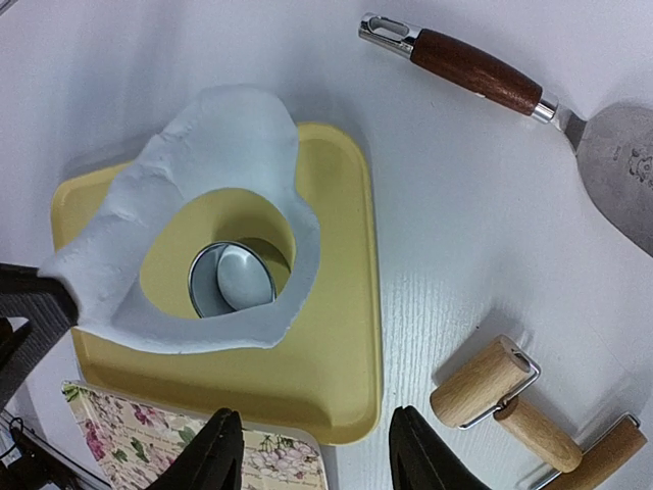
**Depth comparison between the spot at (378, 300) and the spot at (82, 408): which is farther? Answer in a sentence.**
In terms of distance to the camera, between the spot at (378, 300) and the spot at (82, 408) the larger belongs to the spot at (82, 408).

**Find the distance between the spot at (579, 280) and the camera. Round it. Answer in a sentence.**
The camera's distance to the spot at (579, 280) comes out to 18 cm.

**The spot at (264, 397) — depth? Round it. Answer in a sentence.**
The estimated depth of the spot at (264, 397) from the camera is 25 cm.

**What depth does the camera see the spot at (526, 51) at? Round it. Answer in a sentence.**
Seen from the camera, the spot at (526, 51) lies at a depth of 17 cm.

